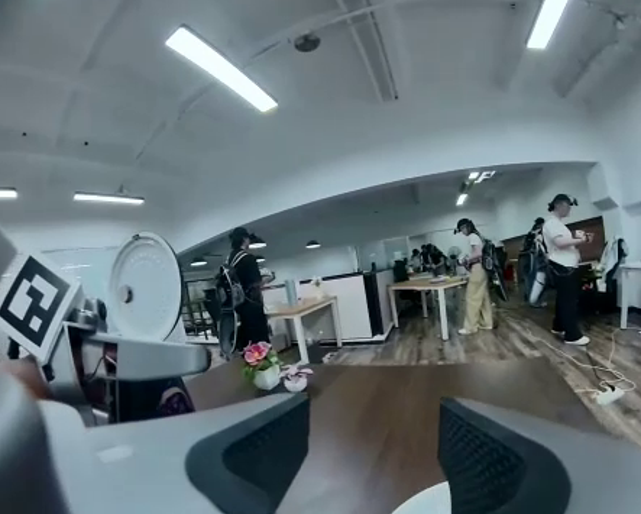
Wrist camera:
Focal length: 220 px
Guess how far the spot at pixel 533,410 is from the lens. Answer: 21 centimetres
I'd like the distance from the camera to the spot at pixel 475,159. Answer: 217 centimetres
Please give distance of the spot at pixel 533,410 from the spot at pixel 382,404. Answer: 31 centimetres
Roughly how far is the spot at pixel 488,291 from the spot at pixel 475,159 in the actual scene? Answer: 168 centimetres
What's the distance from my viewpoint to the spot at pixel 382,404? Answer: 39 centimetres
What distance separates the spot at pixel 402,284 from the spot at pixel 491,390? Answer: 300 centimetres
